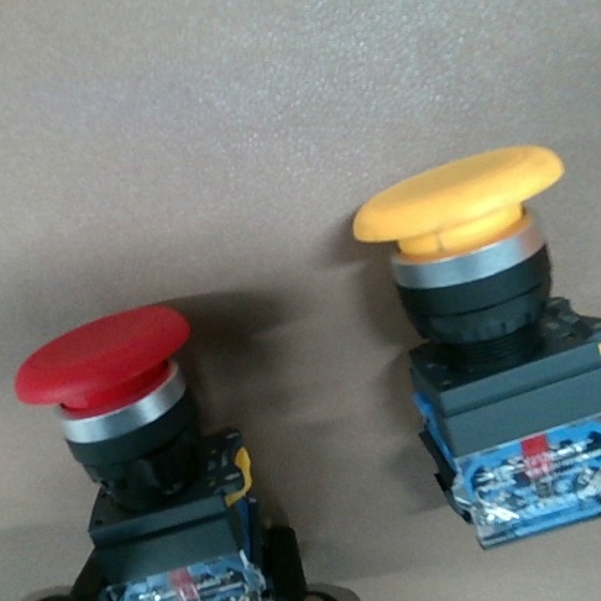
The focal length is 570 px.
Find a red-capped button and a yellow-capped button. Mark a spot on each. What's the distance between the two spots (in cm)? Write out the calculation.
Red-capped button: at (108, 361), depth ≈ 11.3 cm
Yellow-capped button: at (459, 205), depth ≈ 9.8 cm
Offset across the image ≈ 7.0 cm
Depth offset = 11.3 - 9.8 = 1.5 cm
Total distance = √(offset across the image² + depth offset²) = √(7.0² + 1.5²) = 7.2 cm
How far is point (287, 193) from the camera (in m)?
0.125
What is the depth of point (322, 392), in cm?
13.8
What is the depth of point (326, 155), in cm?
12.2
